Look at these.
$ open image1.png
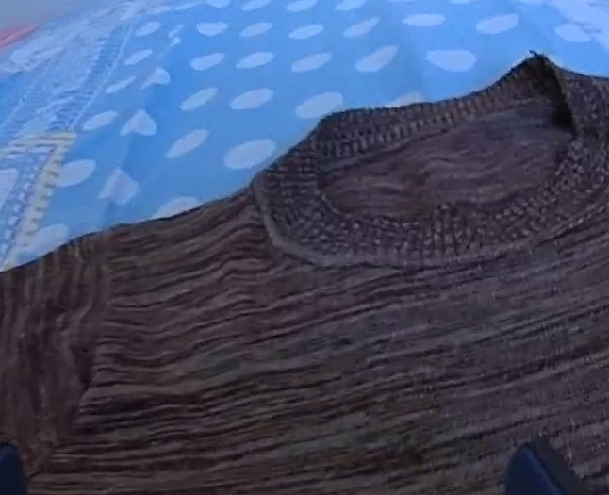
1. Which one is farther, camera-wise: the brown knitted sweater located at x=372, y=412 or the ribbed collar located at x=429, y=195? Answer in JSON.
{"result": "ribbed collar"}
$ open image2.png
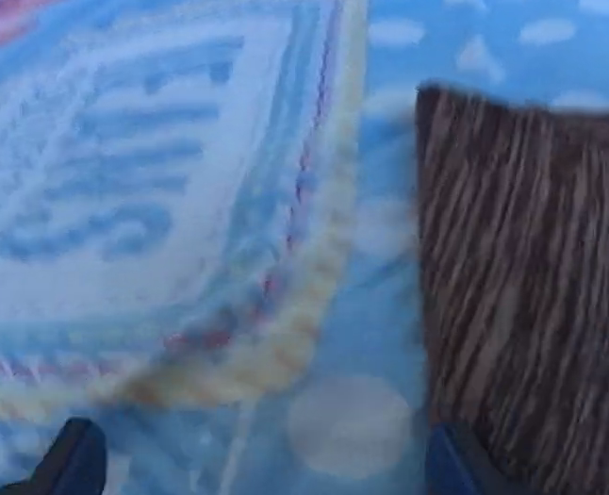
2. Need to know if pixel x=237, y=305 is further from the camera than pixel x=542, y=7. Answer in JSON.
{"result": false}
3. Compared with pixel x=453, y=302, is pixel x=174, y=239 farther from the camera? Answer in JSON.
{"result": true}
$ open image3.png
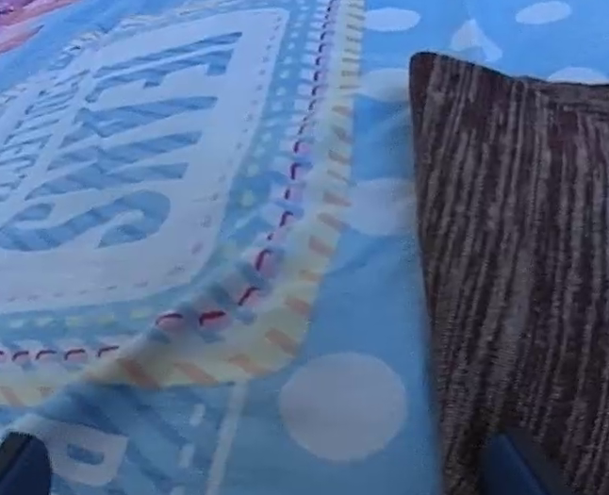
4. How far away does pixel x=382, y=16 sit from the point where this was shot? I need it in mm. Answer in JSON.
{"result_mm": 291}
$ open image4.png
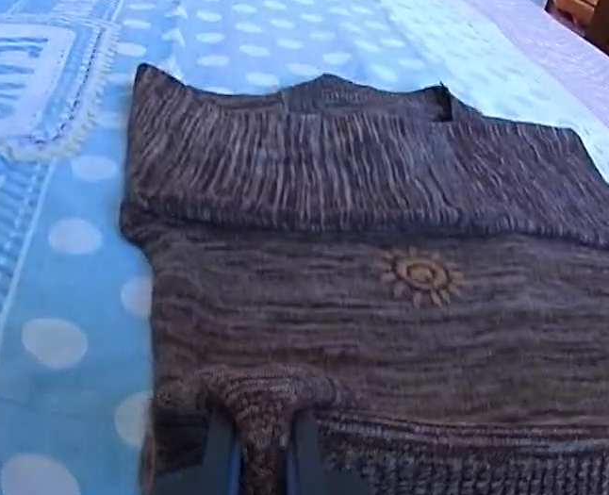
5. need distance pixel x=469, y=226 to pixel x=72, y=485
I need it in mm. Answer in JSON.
{"result_mm": 286}
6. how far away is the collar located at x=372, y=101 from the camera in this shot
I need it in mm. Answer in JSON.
{"result_mm": 515}
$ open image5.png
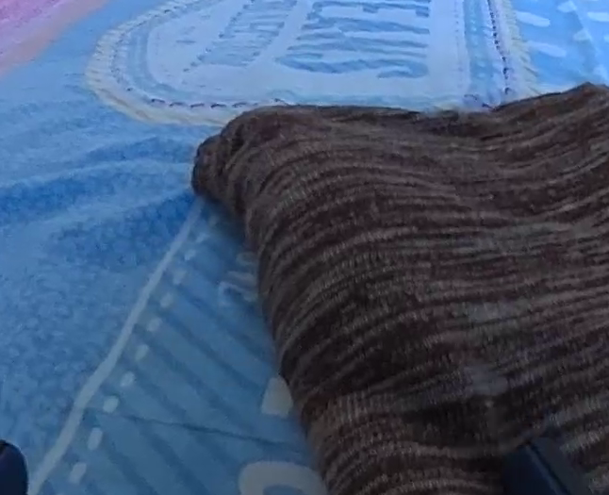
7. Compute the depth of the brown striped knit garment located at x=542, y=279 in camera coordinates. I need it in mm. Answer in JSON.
{"result_mm": 140}
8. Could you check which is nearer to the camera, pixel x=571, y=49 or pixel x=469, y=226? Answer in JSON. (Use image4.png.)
{"result": "pixel x=469, y=226"}
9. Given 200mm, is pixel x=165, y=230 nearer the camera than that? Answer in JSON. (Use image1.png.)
{"result": false}
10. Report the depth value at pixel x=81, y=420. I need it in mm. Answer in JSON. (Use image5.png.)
{"result_mm": 146}
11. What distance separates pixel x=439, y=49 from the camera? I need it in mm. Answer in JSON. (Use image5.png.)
{"result_mm": 366}
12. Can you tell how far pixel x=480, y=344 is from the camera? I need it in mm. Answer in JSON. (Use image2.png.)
{"result_mm": 136}
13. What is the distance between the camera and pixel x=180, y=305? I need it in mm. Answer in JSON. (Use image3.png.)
{"result_mm": 168}
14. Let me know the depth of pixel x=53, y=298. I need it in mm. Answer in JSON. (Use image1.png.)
{"result_mm": 263}
